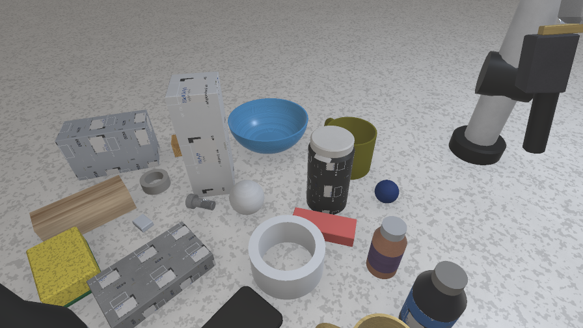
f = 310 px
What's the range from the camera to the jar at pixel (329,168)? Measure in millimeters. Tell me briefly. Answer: About 440 millimetres from the camera.
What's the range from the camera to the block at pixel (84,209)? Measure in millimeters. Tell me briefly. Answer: About 467 millimetres from the camera.
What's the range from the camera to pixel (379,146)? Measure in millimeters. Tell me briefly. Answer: About 652 millimetres from the camera.
